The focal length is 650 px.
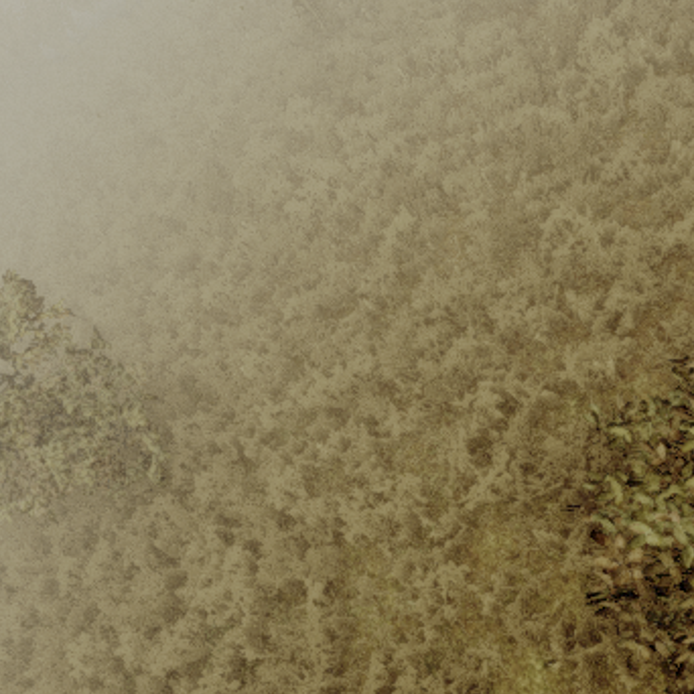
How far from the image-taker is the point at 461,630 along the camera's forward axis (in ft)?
18.8

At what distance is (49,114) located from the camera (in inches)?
750

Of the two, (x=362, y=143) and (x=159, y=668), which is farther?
(x=362, y=143)

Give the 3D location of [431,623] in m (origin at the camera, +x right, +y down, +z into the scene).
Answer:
(0.80, 2.62, 5.81)

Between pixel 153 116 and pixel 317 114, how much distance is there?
5.47 metres

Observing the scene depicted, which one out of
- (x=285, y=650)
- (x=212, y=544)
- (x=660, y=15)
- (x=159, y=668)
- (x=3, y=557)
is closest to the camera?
(x=285, y=650)

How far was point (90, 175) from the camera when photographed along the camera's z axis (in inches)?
601

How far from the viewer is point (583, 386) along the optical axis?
6138 millimetres

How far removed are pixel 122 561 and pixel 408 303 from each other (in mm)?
5162

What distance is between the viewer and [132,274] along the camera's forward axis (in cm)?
1181

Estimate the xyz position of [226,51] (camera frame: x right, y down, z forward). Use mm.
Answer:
(-2490, -5995, 14435)

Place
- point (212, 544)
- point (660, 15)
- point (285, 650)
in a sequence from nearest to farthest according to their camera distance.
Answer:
point (285, 650)
point (212, 544)
point (660, 15)

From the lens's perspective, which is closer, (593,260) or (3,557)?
(593,260)

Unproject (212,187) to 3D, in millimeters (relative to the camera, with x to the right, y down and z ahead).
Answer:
(-2309, -2649, 11651)

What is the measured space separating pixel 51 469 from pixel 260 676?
363cm

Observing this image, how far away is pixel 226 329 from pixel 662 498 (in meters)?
6.90

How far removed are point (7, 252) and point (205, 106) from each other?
19.4 ft

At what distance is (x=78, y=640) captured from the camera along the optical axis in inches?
302

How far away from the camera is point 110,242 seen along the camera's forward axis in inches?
495

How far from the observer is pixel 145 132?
15.2 m

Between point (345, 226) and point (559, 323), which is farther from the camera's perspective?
point (345, 226)

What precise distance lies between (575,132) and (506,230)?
46.9 inches

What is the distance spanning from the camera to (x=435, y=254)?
334 inches
